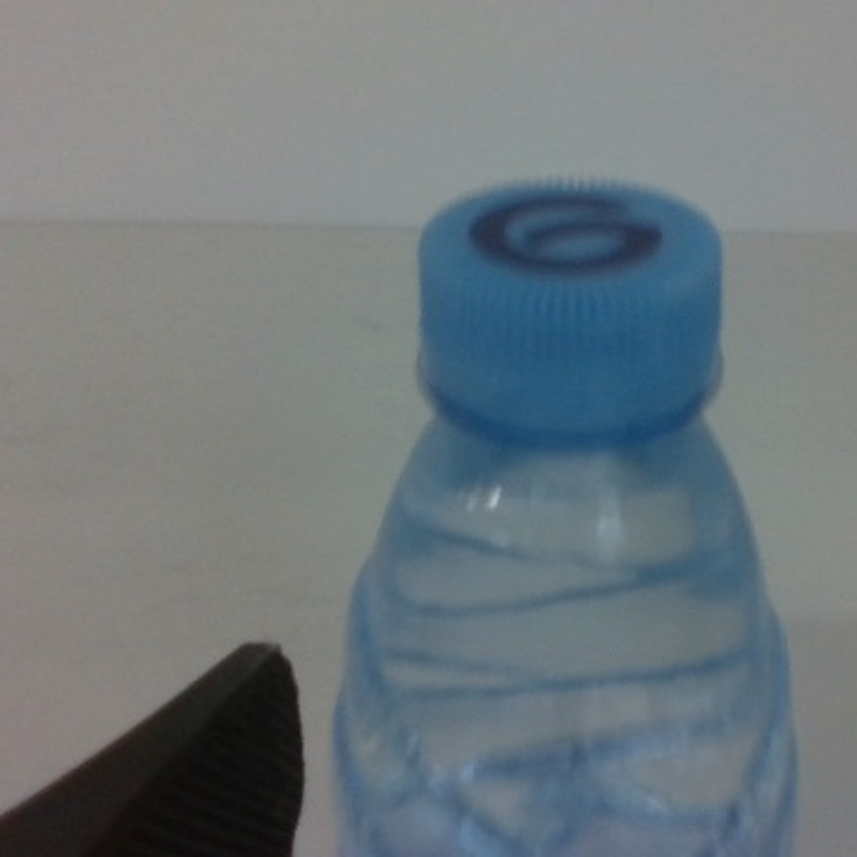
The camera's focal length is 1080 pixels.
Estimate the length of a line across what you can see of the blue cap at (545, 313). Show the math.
Physical span ≈ 12.3 cm
Edge pixels: (422, 313), (717, 313)
Span in pixels = 717 − 422 = 295 px
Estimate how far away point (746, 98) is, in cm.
48.1
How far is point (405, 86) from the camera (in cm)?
47.3
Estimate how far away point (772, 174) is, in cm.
50.2
